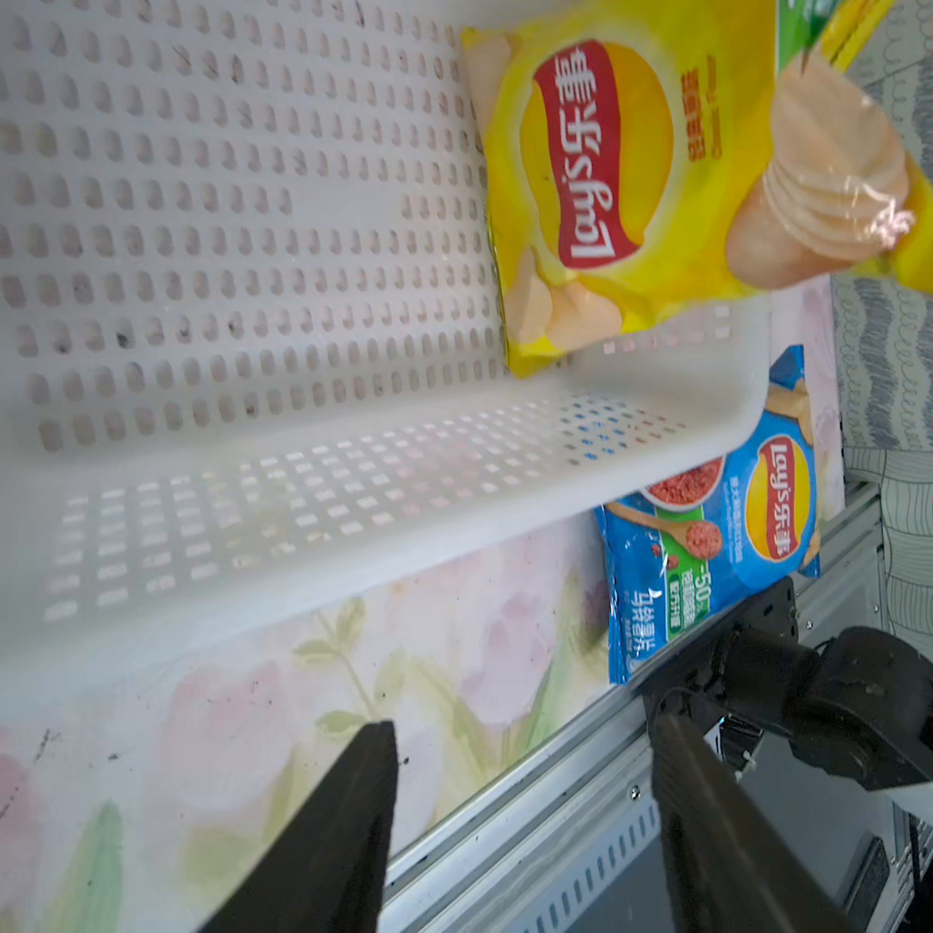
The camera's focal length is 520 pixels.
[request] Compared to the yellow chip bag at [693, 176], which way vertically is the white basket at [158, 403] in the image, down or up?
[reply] down
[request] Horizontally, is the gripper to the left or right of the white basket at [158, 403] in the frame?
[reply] right
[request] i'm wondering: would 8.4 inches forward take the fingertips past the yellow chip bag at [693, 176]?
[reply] yep
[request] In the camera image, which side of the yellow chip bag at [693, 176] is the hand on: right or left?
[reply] left
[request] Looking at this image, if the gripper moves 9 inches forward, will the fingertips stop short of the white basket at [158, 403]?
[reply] nope
